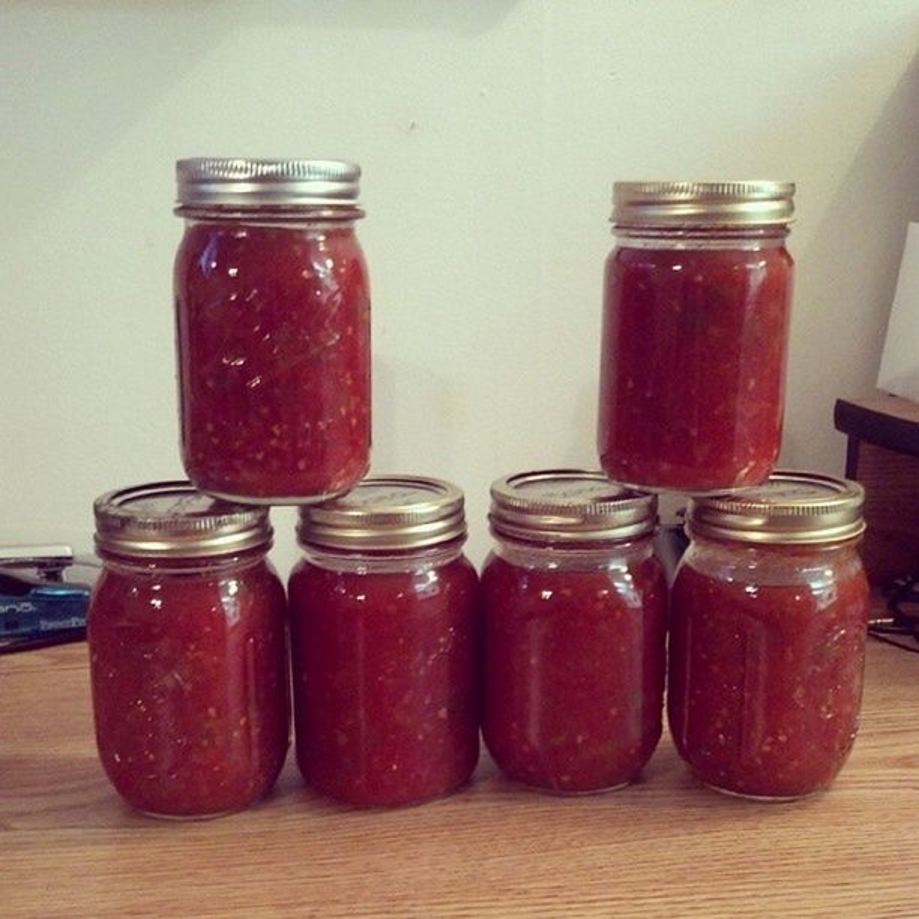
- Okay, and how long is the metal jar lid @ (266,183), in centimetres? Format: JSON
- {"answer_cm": 7.0}
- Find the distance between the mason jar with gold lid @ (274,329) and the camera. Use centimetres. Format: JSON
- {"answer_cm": 70.1}
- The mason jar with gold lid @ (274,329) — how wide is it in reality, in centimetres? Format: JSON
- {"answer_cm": 7.5}
